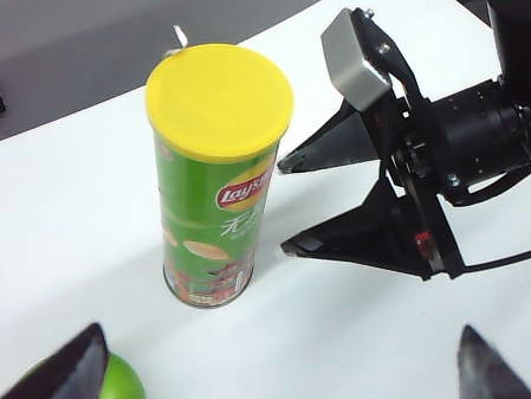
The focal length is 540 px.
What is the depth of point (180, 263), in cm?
34.6
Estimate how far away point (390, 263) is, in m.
0.293
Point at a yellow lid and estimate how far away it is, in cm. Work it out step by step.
Position in the image: (218, 98)
Endpoints: (147, 103), (291, 103)
Apparent size = 291 - 147 = 144 px
Actual size ≈ 6.7 cm
Depth = focal length × actual size / apparent size = 540 × 6.7 / 144 = 25.1 cm
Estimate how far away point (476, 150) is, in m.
0.289
